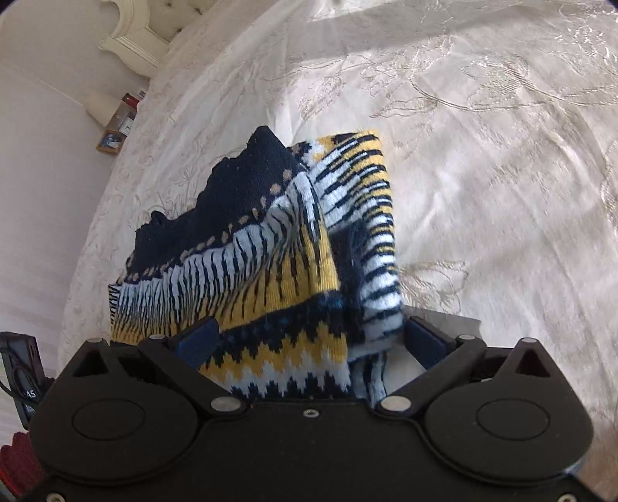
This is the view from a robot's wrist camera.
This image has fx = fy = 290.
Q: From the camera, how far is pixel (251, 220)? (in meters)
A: Around 0.226 m.
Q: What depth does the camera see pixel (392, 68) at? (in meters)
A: It's roughly 0.191 m from the lens.
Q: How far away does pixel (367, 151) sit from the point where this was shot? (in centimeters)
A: Looks like 17.1 cm.
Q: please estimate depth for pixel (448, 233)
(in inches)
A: I'd say 5.3 in.
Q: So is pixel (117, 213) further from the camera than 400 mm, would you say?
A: Yes.
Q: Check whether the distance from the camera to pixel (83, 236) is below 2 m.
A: Yes.
